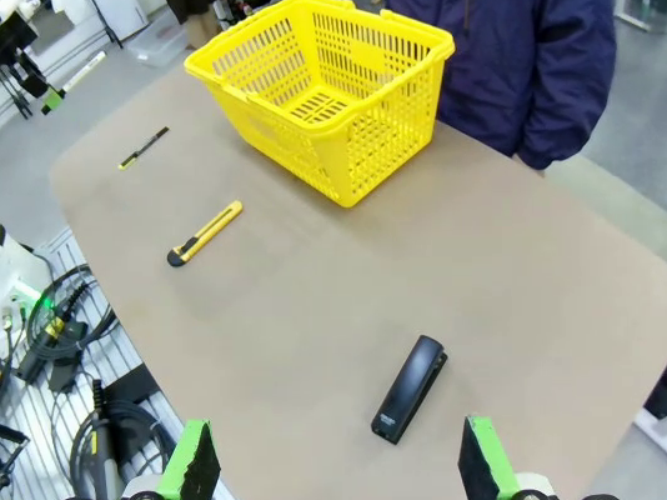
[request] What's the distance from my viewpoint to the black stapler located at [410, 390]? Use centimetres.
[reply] 45.8 centimetres
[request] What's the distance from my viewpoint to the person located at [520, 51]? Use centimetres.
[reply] 63.0 centimetres
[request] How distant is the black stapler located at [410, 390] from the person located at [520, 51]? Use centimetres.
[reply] 57.0 centimetres
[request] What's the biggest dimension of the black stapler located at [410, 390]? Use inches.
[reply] 4.5 inches
